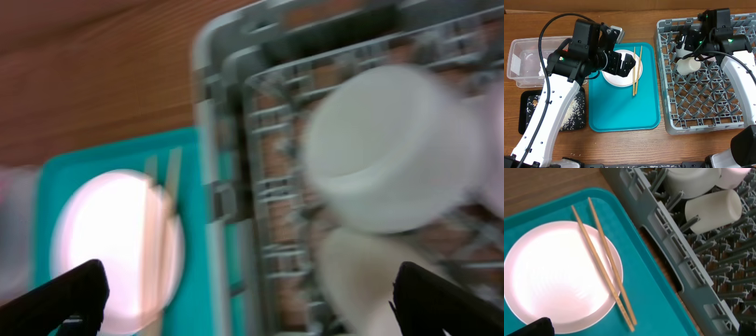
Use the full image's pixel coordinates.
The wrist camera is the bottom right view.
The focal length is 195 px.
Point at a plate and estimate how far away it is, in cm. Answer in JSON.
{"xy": [557, 276], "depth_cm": 32.9}
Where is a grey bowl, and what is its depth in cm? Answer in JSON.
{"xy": [690, 169], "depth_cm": 34.4}
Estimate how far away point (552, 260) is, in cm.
33.2
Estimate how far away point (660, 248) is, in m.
0.37
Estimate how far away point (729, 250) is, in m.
0.44
